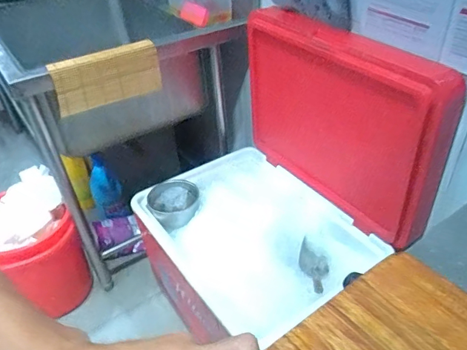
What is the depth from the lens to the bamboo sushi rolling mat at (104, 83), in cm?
103.1
